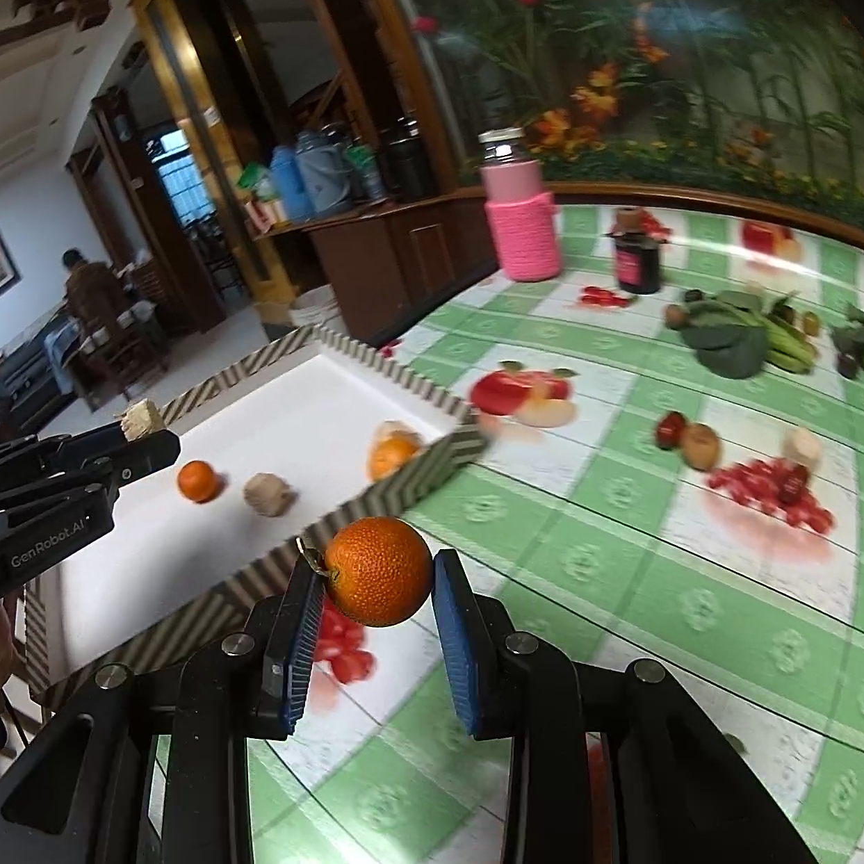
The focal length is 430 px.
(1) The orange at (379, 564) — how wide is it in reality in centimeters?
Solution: 2.8
